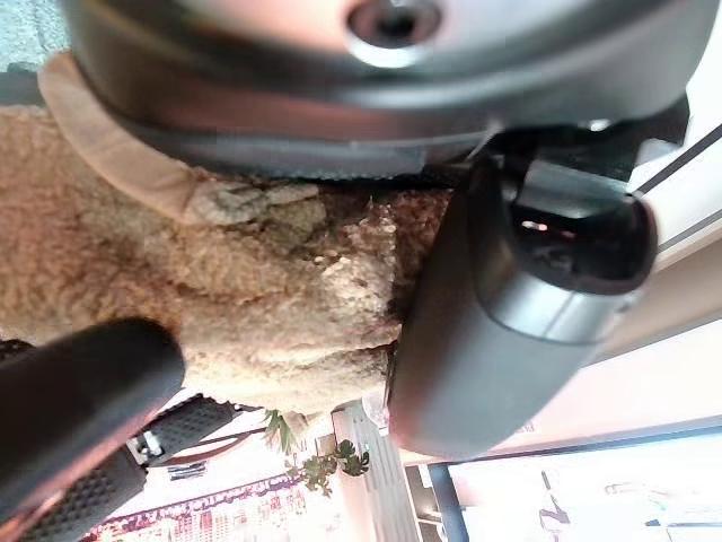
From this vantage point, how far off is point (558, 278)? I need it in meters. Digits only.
0.052

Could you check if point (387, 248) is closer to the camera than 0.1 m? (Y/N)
Y

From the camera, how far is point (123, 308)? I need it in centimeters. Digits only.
8.2

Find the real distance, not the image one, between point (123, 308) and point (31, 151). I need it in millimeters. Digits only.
44

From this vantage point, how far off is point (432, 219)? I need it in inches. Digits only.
2.9

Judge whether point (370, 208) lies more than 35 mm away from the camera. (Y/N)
Y

